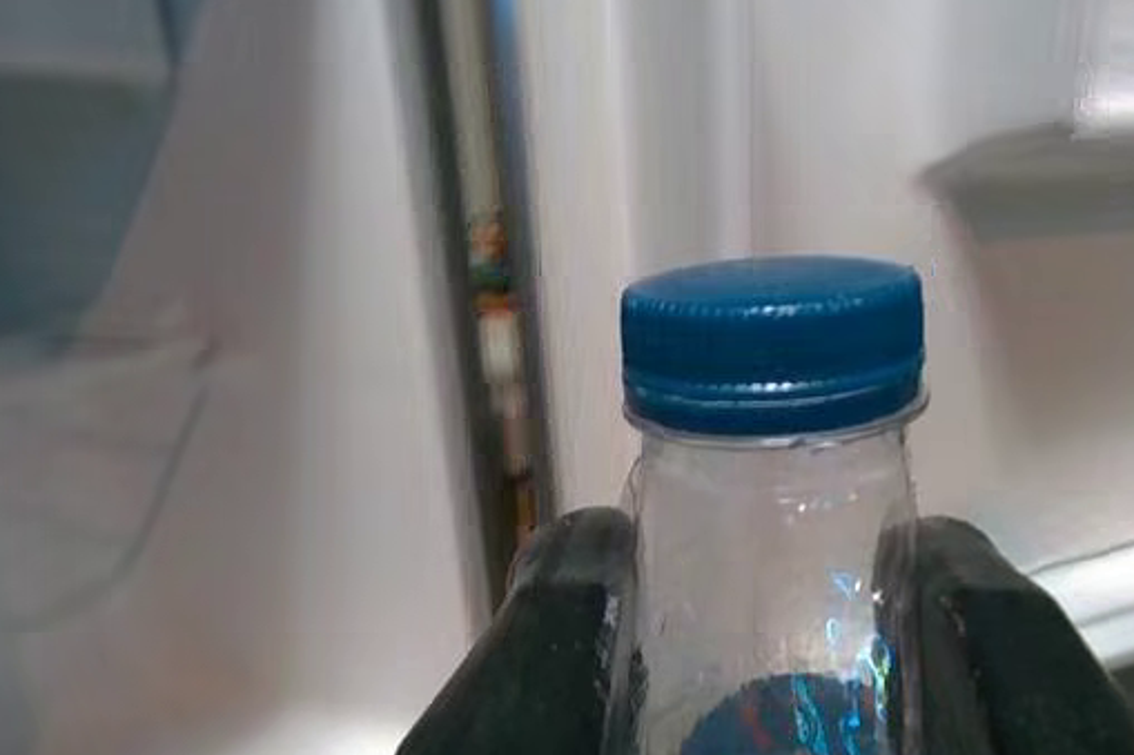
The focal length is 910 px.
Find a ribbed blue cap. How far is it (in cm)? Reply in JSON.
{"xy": [771, 341], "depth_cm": 7.4}
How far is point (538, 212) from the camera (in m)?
0.318
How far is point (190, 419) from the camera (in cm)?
40.0
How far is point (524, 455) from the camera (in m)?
0.361
